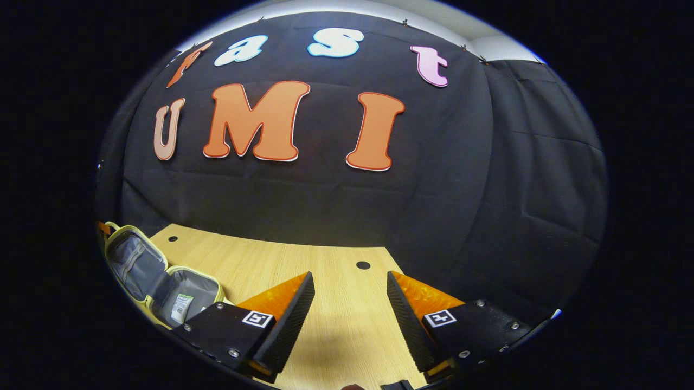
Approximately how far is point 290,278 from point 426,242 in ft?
1.997

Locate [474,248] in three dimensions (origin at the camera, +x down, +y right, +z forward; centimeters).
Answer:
(24.8, 57.5, 61.6)

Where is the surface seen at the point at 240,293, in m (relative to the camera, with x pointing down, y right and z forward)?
(0.290, -0.297, 0.341)

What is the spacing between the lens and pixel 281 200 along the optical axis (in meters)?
0.560

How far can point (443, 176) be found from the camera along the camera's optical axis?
1.992ft

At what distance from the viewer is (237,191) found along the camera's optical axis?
1.701 feet

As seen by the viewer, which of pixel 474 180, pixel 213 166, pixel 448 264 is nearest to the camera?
pixel 213 166

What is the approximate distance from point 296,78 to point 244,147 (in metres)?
0.299

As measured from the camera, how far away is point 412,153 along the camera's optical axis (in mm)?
555

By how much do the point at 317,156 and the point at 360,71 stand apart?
36.5cm

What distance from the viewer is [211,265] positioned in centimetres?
40.4

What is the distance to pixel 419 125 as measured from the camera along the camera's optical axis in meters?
0.515

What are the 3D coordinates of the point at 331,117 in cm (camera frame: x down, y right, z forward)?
(-28.6, -5.4, 46.7)

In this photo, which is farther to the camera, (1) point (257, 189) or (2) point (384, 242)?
(2) point (384, 242)

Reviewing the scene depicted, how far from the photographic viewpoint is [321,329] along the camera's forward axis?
0.291 metres

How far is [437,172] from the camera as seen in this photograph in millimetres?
597

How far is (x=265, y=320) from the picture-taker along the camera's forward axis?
0.198 ft

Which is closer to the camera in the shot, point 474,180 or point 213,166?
point 213,166

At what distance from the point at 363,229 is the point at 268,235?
37.6cm

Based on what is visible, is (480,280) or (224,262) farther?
(480,280)

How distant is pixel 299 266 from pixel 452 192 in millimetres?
686

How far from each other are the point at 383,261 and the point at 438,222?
1.042 ft

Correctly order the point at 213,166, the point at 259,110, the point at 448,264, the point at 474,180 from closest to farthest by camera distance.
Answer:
the point at 259,110, the point at 213,166, the point at 474,180, the point at 448,264
